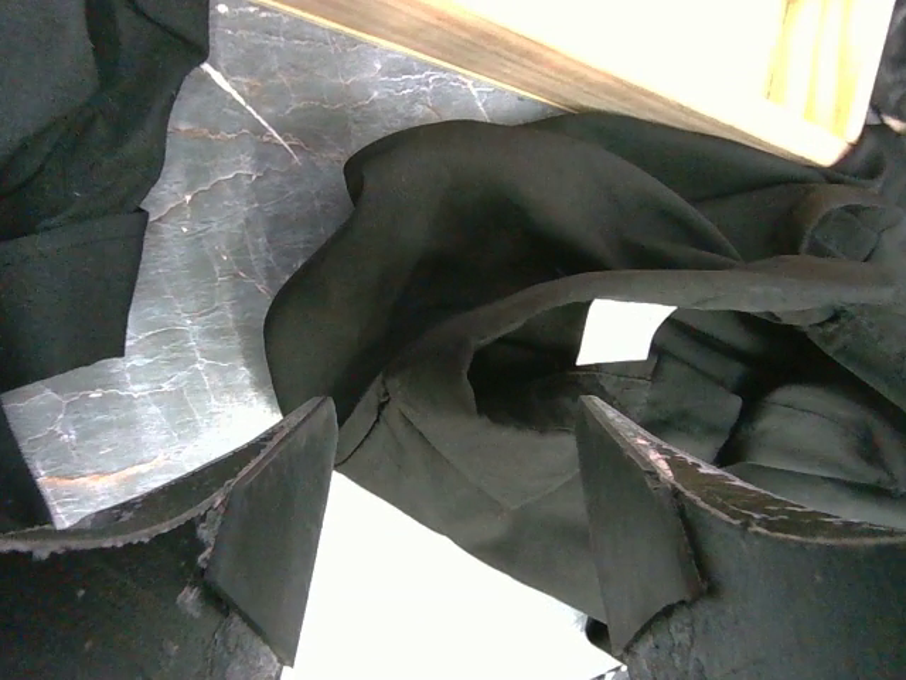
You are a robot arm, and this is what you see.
To tow the white tag at 620,329 closer to the centre of the photo, which side of it should the rope be tied to, left or right? -> left
After mirroring the image left-to-right, on which side of the gripper, right or left, would the white tag at 620,329 sit? -> left
